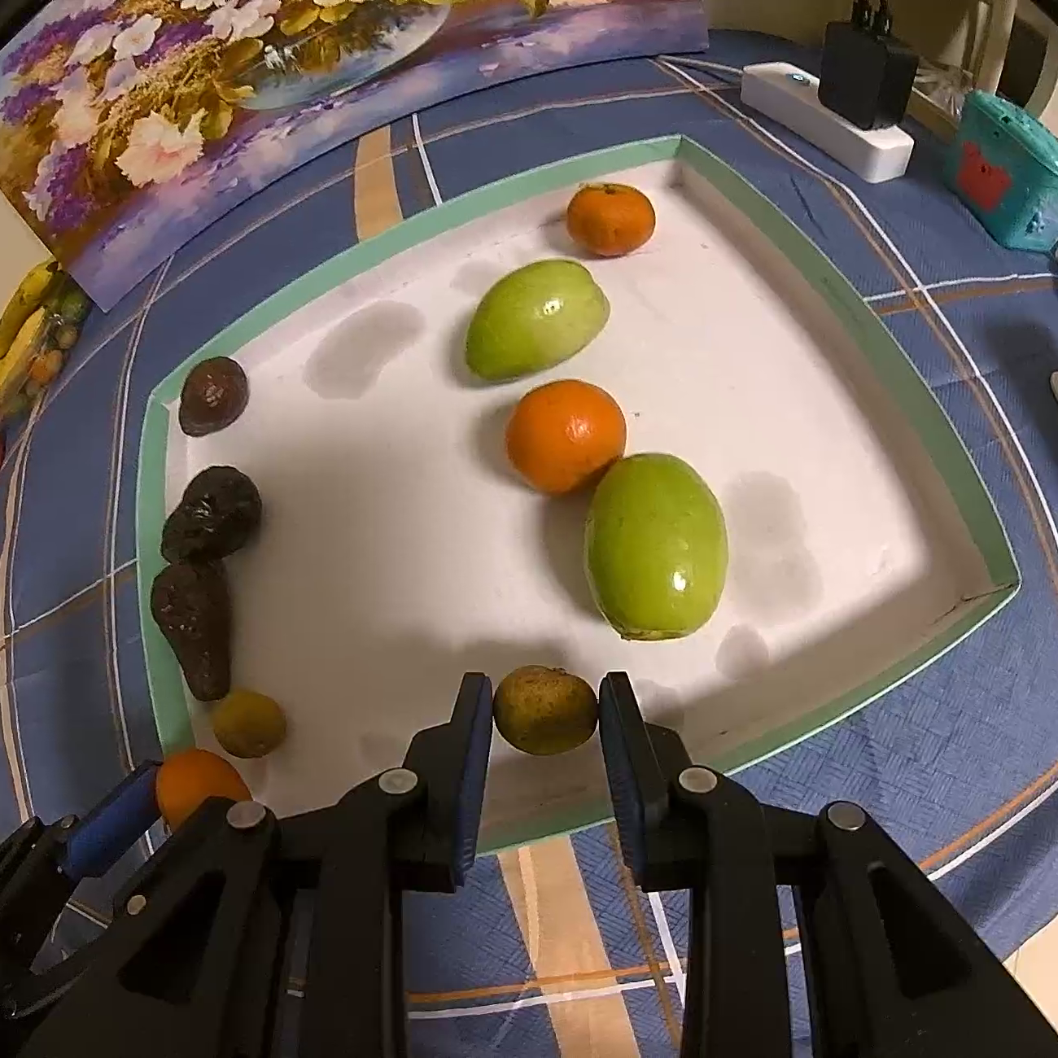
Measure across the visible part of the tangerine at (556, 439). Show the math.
Physical span ≈ 3.5 cm
Edges: (515, 470), (613, 398)
Span in the image = √((613 − 515)² + (470 − 398)²) = 122 px
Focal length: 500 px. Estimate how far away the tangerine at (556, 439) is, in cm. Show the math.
Distance = focal length × physical span ÷ span in the image = 500 × 3.5 ÷ 122 = 14.3 cm
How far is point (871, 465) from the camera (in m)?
0.142
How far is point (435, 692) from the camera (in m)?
0.154
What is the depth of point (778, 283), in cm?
16.1
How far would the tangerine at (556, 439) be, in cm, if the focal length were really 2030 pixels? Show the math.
Distance = focal length × physical span ÷ span in the image = 2030 × 3.5 ÷ 122 = 58.2 cm
